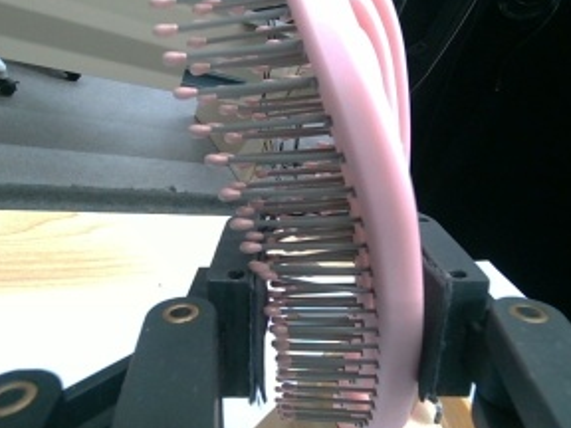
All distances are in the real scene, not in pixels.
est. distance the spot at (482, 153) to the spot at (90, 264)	126.0 centimeters.
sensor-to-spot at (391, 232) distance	7.6 centimeters.
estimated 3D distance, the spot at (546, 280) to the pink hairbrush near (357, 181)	125.9 centimeters.
